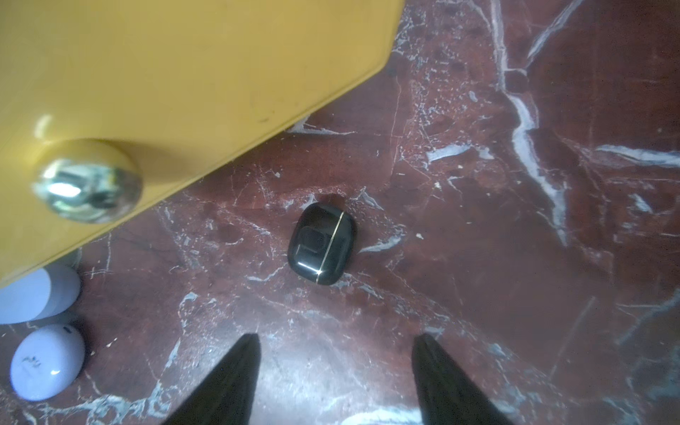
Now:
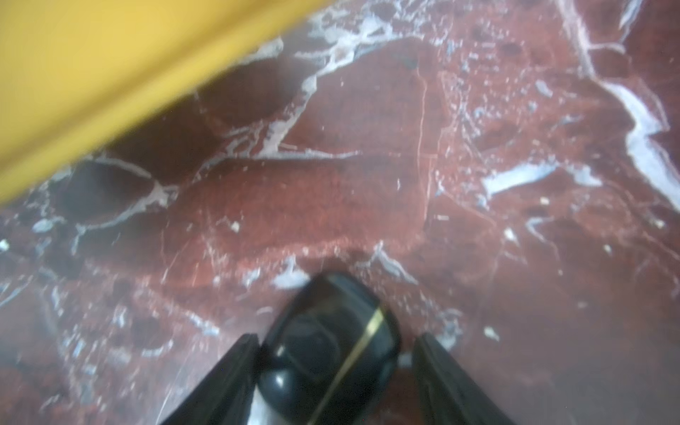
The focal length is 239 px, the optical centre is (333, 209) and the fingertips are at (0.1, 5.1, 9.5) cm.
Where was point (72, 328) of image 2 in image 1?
[180, 230]
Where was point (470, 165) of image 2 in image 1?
[421, 143]
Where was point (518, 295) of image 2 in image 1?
[436, 217]
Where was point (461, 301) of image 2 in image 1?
[406, 220]
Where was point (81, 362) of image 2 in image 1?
[189, 248]
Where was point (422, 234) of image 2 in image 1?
[388, 183]
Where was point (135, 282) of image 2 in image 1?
[217, 205]
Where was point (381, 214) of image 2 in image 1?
[365, 170]
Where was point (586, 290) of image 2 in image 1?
[473, 216]
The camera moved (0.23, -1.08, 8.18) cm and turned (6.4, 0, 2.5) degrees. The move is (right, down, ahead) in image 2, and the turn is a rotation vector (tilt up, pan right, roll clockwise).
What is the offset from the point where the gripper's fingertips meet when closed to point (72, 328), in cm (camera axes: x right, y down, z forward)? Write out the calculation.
Match in image 1: (180, 230)
Lens distortion: small
With the camera's turn undone = (180, 230) rotated by (-6.4, 0, -2.5) degrees = (179, 264)
Parallax in x = 179 - 72 = 107 px
Pixels from centre = 179 - 333 = -154 px
Depth = (focal length * move right - pixels from centre * move ahead) / parallax = (239 * 0.23 - (-154) * 8.18) / 107 = (54.97 - (-1259.72)) / 107 = 1314.69 / 107 = 12.3 cm
Right of the camera ~ -13.5 cm
Down from the camera ~ 5.7 cm
Offset = (right, down, depth) - fingertips = (-13.5, 5.7, 12.3) - (0.1, 5.1, 9.5) = (-13.6, 0.6, 2.8) cm
Between the fingers? no
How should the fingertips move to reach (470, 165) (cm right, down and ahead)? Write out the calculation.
Match in image 1: (421, 143)
Lens distortion: small
With the camera's turn undone = (421, 143) rotated by (-6.4, 0, -2.5) degrees = (417, 167)
Parallax in x = 417 - 470 = -53 px
Pixels from centre = 417 - 333 = 84 px
Depth = (focal length * move right - pixels from centre * move ahead) / parallax = (239 * 0.23 - 84 * 8.18) / (-53) = (54.97 - 687.12) / (-53) = -632.15 / (-53) = 11.9 cm
Right of the camera ~ 6.8 cm
Down from the camera ~ -2.0 cm
Offset = (right, down, depth) - fingertips = (6.8, -2.0, 11.9) - (0.1, 5.1, 9.5) = (6.7, -7.1, 2.4) cm
Between the fingers? no
